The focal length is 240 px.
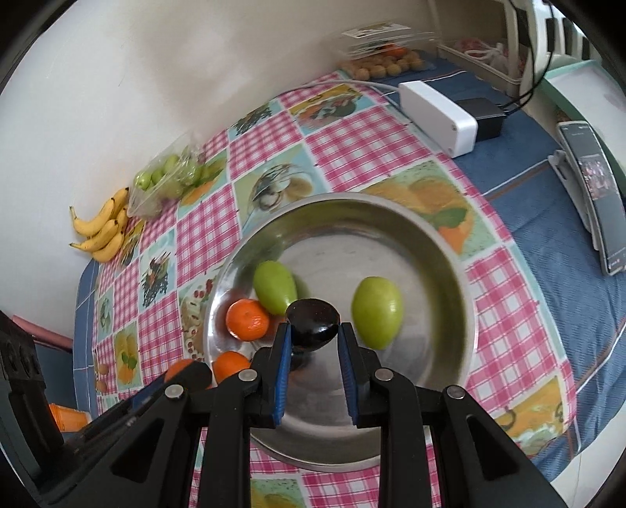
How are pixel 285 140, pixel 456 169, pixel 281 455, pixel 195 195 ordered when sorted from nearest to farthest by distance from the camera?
pixel 281 455 < pixel 456 169 < pixel 285 140 < pixel 195 195

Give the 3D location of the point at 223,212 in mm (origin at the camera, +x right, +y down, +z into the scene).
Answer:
(-125, -79, 316)

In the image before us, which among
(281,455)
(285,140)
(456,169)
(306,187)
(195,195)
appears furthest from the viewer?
(195,195)

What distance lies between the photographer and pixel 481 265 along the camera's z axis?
0.17m

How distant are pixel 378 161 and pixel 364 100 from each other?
0.14m

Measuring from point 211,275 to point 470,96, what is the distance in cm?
45.2

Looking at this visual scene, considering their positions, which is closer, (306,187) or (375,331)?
(375,331)

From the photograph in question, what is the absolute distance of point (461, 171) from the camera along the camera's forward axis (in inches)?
7.97

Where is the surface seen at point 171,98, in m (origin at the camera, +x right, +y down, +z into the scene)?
(-0.281, -0.340, 0.327)

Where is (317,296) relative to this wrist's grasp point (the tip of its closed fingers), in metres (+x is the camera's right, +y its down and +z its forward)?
(0.004, -0.011, 0.092)

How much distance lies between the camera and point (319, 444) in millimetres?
159

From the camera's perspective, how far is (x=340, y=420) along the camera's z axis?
173mm

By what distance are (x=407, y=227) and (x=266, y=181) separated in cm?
20.1

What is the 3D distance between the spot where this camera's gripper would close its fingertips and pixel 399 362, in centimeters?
9.0

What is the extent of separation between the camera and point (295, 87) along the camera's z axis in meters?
0.37

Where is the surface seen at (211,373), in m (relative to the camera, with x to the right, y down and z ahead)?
(-0.065, 0.068, 0.135)

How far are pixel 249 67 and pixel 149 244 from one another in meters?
0.40

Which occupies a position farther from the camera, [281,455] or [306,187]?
[306,187]

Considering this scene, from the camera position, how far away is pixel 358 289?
17.7 centimetres

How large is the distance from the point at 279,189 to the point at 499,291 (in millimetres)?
265

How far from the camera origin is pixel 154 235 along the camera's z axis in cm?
37.8

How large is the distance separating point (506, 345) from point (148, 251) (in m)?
0.52

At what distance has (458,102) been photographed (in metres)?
0.19

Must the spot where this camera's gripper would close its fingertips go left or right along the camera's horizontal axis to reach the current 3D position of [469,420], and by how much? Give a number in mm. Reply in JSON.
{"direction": "right", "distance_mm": 49}

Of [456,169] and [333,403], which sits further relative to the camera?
[456,169]

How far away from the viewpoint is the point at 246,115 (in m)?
0.41

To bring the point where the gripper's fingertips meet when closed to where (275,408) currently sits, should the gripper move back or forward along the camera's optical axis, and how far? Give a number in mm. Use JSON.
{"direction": "back", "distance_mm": 61}
